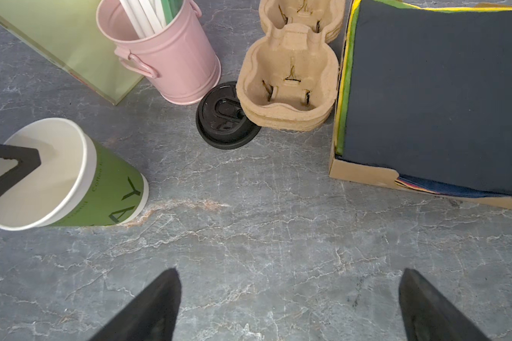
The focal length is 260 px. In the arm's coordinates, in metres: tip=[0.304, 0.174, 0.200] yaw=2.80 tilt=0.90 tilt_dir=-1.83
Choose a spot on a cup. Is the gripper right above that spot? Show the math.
Cup: pixel (108, 191)
Going straight down, the gripper lands at: (305, 271)
Gap right in the picture ≈ -0.175 m
Gap up in the picture ≈ 0.064 m
Picture right, in the arm's axes = (cos(yaw), sin(yaw)) = (cos(2.80), sin(2.80)) = (-0.942, 0.335)
Picture up, in the arm's axes = (-sin(yaw), cos(yaw)) = (-0.335, -0.942)
Move = gap right × picture right + gap up × picture up = -0.175 × (-0.942, 0.335) + 0.064 × (-0.335, -0.942) = (0.143, -0.119) m
New position = tip + move = (0.304, 0.174) + (0.143, -0.119) = (0.447, 0.055) m
Distance to move = √(0.143² + (-0.119)²) = 0.186 m
Lined up (within 0.02 m)? 0.186 ≥ 0.02, so no
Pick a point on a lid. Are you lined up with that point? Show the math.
Lid: pixel (223, 120)
Going straight down, the gripper lands at: (305, 271)
Gap right in the picture ≈ -0.095 m
Gap up in the picture ≈ 0.158 m
Picture right, in the arm's axes = (cos(yaw), sin(yaw)) = (cos(2.80), sin(2.80)) = (-0.942, 0.335)
Picture up, in the arm's axes = (-sin(yaw), cos(yaw)) = (-0.335, -0.942)
Move = gap right × picture right + gap up × picture up = -0.095 × (-0.942, 0.335) + 0.158 × (-0.335, -0.942) = (0.037, -0.181) m
New position = tip + move = (0.304, 0.174) + (0.037, -0.181) = (0.341, -0.007) m
Distance to move = √(0.037² + (-0.181)²) = 0.185 m
Lined up (within 0.02 m)? 0.185 ≥ 0.02, so no
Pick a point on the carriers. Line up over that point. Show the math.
Carriers: pixel (291, 83)
Going straight down, the gripper lands at: (305, 271)
Gap right in the picture ≈ -0.009 m
Gap up in the picture ≈ 0.198 m
Picture right, in the arm's axes = (cos(yaw), sin(yaw)) = (cos(2.80), sin(2.80)) = (-0.942, 0.335)
Picture up, in the arm's axes = (-sin(yaw), cos(yaw)) = (-0.335, -0.942)
Move = gap right × picture right + gap up × picture up = -0.009 × (-0.942, 0.335) + 0.198 × (-0.335, -0.942) = (-0.058, -0.190) m
New position = tip + move = (0.304, 0.174) + (-0.058, -0.190) = (0.246, -0.016) m
Distance to move = √((-0.058)² + (-0.190)²) = 0.199 m
Already lined up (within 0.02 m)? 0.199 ≥ 0.02, so no
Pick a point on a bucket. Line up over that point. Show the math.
Bucket: pixel (176, 64)
Going straight down, the gripper lands at: (305, 271)
Gap right in the picture ≈ -0.135 m
Gap up in the picture ≈ 0.198 m
Picture right, in the arm's axes = (cos(yaw), sin(yaw)) = (cos(2.80), sin(2.80)) = (-0.942, 0.335)
Picture up, in the arm's axes = (-sin(yaw), cos(yaw)) = (-0.335, -0.942)
Move = gap right × picture right + gap up × picture up = -0.135 × (-0.942, 0.335) + 0.198 × (-0.335, -0.942) = (0.061, -0.232) m
New position = tip + move = (0.304, 0.174) + (0.061, -0.232) = (0.365, -0.058) m
Distance to move = √(0.061² + (-0.232)²) = 0.240 m
Already lined up (within 0.02 m)? 0.240 ≥ 0.02, so no
